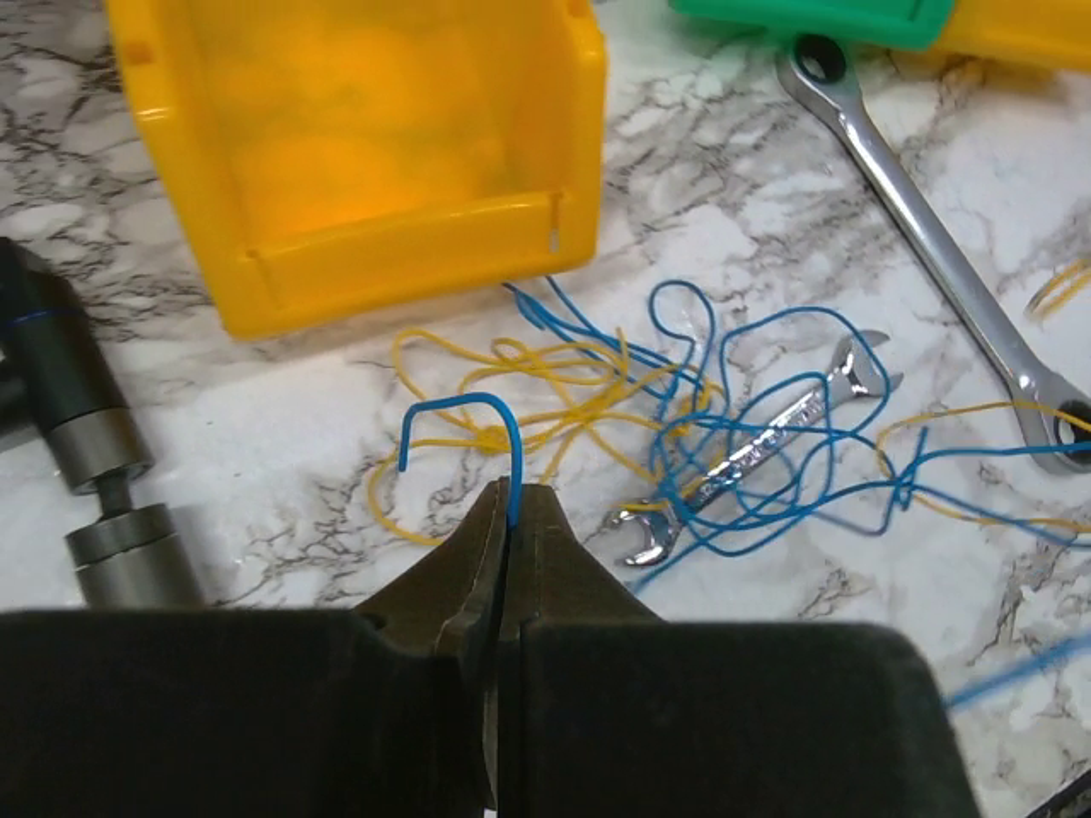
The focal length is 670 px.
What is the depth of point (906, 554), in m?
0.268
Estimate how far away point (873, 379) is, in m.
0.276
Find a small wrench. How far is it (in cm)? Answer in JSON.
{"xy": [815, 72], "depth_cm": 29.5}
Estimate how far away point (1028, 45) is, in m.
0.292
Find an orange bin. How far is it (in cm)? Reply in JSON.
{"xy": [362, 154], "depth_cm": 24.3}
